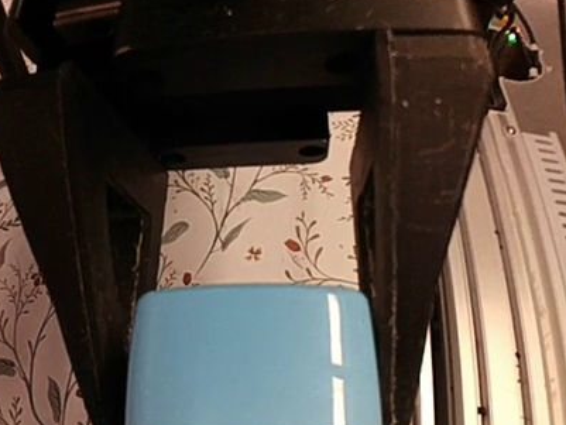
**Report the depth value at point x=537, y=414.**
The image puts point x=537, y=414 at a depth of 24.5 centimeters.

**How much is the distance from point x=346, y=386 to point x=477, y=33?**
The direct distance between point x=346, y=386 and point x=477, y=33 works out to 6.5 centimeters.

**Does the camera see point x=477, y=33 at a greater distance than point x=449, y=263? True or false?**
false

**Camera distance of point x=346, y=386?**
The range from the camera to point x=346, y=386 is 6.6 centimeters.

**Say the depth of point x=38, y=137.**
Point x=38, y=137 sits 8.1 centimeters from the camera.

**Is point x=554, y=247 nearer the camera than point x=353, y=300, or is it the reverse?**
Comparing point x=554, y=247 and point x=353, y=300, the smaller distance from the camera belongs to point x=353, y=300.

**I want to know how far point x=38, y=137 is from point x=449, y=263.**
The estimated distance from point x=449, y=263 to point x=38, y=137 is 27.7 centimeters.

